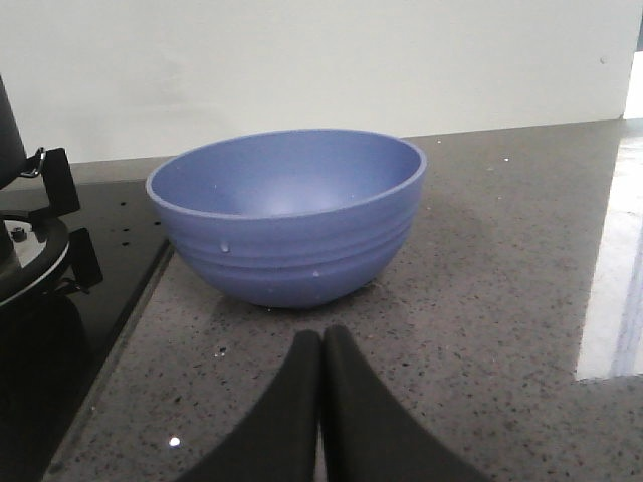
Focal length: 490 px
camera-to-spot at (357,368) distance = 9.2 centimeters
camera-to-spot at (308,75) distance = 55.8 centimeters
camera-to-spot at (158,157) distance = 56.6 centimeters
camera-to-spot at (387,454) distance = 6.6 centimeters
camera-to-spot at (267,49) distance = 54.1 centimeters
